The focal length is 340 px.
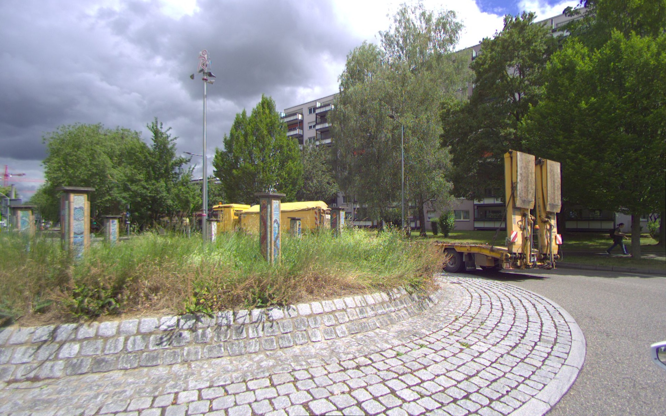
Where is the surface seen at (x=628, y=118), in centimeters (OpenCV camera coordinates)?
(1004, -305, 1171)

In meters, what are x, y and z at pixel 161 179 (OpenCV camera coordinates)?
(-23.66, -4.06, 46.48)

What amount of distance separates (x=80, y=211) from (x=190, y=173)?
47.1 meters

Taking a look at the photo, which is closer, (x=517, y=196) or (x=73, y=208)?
(x=73, y=208)

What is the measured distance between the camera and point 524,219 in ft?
31.1

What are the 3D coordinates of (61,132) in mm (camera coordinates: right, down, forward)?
(-50410, -13728, 62824)

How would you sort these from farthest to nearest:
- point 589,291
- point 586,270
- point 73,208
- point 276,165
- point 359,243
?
point 276,165
point 586,270
point 589,291
point 359,243
point 73,208

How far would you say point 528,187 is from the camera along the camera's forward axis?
31.0 feet

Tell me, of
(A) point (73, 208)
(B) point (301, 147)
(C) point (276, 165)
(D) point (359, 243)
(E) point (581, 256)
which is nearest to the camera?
(A) point (73, 208)

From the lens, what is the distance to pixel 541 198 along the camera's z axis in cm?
1020

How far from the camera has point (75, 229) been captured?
5.35m

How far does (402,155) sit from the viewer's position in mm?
24404

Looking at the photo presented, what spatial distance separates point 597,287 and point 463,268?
3.53m

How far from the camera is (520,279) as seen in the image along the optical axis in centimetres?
932

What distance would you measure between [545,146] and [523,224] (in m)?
9.24

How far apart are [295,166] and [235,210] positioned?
243 inches

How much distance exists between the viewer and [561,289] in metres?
7.87

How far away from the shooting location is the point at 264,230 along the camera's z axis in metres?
6.01

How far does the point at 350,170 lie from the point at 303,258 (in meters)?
23.4

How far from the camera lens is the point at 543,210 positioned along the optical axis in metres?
10.1

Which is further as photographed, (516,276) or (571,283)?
(516,276)

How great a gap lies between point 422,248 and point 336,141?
78.8ft

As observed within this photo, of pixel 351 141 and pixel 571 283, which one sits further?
pixel 351 141
